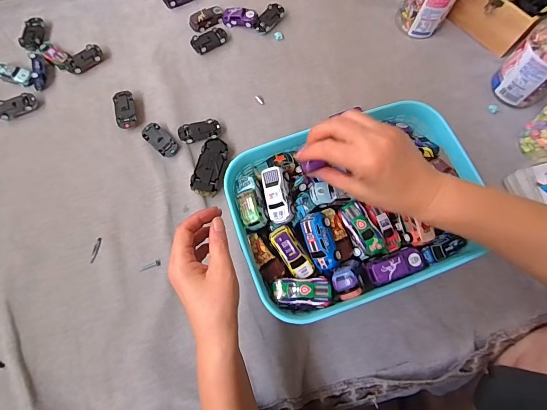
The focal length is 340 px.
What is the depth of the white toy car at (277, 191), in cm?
38.5
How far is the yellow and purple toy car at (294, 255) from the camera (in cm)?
37.7
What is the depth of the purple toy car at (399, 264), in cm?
38.2
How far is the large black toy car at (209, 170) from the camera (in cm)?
52.3
